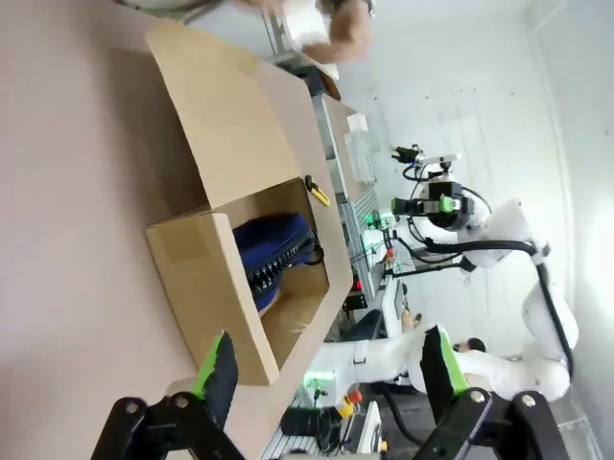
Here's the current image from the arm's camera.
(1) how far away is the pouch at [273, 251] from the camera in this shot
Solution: 362 mm
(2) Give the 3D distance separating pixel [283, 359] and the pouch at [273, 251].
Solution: 120 mm
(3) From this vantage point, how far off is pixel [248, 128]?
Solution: 393 mm
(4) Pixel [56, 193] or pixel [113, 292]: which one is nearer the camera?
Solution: pixel [56, 193]
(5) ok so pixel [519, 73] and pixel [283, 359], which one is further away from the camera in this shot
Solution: pixel [519, 73]
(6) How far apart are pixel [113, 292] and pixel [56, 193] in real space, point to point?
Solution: 100 mm
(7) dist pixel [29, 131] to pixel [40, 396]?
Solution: 203 mm
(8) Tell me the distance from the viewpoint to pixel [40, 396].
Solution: 179 mm
